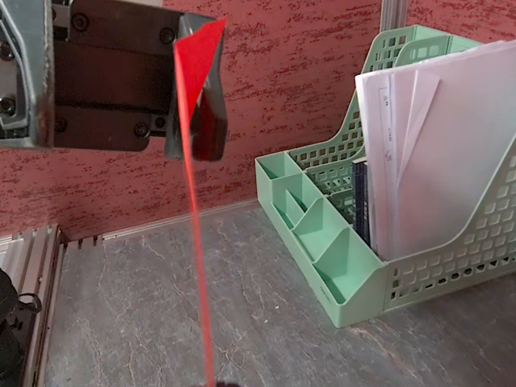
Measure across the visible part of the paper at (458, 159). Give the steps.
Real span ≈ 22.0 cm
Endpoints: (449, 55), (465, 224)
Span in pixels = sqrt((465 - 449)^2 + (224 - 55)^2) = 170 px
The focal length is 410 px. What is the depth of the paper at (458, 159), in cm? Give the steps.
Depth = focal length * real span / span in pixels = 410 * 22.0 / 170 = 53.1 cm
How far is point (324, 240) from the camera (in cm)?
65.6
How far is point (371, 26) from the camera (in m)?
0.80
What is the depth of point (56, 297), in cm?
68.8
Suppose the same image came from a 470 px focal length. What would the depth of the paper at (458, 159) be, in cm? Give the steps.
Depth = focal length * real span / span in pixels = 470 * 22.0 / 170 = 60.8 cm
